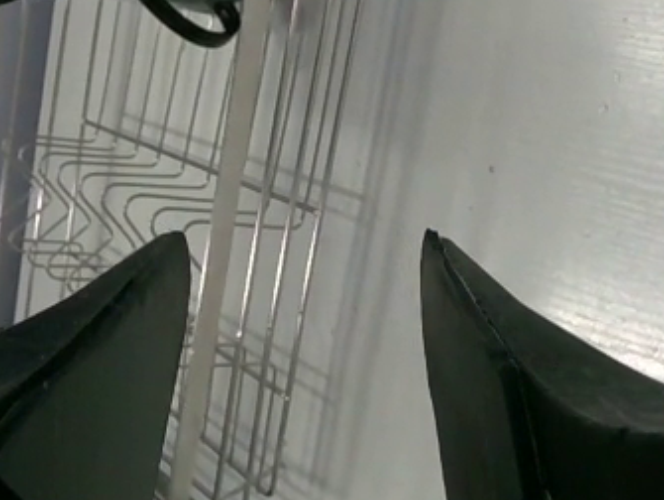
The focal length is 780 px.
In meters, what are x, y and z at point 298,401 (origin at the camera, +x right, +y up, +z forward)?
(-0.021, -0.090, 0.485)

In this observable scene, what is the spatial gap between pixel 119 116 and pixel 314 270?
9.86 inches

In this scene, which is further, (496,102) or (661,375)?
(496,102)

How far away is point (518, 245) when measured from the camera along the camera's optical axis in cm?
37.2

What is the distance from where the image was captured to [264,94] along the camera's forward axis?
1.622 ft

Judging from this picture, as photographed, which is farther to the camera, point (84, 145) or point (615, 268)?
point (84, 145)

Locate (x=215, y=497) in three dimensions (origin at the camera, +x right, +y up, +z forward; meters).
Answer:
(-0.076, -0.158, 0.523)

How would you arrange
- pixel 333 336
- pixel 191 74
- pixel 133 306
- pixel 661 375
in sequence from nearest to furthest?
pixel 133 306 < pixel 661 375 < pixel 333 336 < pixel 191 74

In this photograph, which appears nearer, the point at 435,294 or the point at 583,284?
the point at 435,294

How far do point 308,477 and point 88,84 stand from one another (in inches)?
14.78

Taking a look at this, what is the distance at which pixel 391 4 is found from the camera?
1.372 feet

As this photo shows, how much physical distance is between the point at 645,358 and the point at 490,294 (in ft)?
0.823

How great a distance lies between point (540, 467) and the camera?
0.065 metres

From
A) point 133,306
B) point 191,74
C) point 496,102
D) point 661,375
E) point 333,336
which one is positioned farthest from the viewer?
point 191,74

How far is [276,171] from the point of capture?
49.0cm

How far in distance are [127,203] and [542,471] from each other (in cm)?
57.1

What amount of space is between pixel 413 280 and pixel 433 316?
11.41 inches

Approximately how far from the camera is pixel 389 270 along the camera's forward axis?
1.411 ft

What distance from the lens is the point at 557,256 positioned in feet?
1.173

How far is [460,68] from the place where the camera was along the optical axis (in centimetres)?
38.8

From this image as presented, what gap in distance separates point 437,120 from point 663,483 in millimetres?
364

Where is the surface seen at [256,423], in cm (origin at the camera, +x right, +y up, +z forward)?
(-4.8, -10.8, 50.8)

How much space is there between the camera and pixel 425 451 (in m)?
0.419
